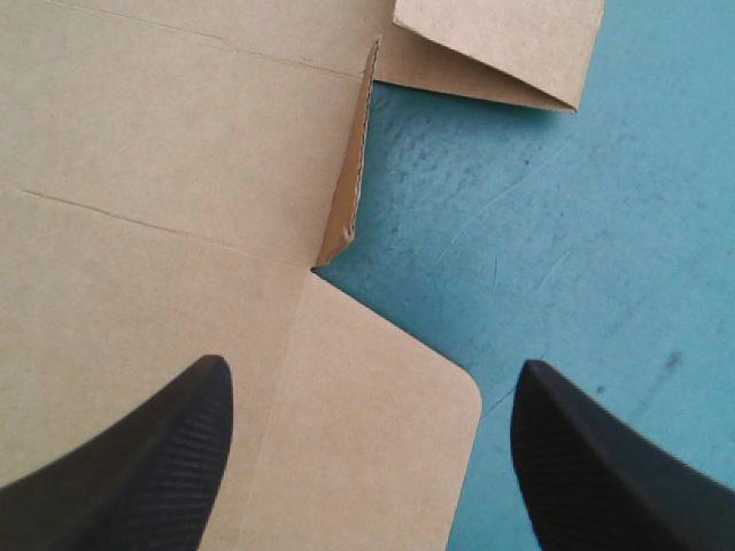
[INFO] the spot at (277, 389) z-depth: 286 mm
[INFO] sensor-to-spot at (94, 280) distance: 294 mm
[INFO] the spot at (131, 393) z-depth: 289 mm
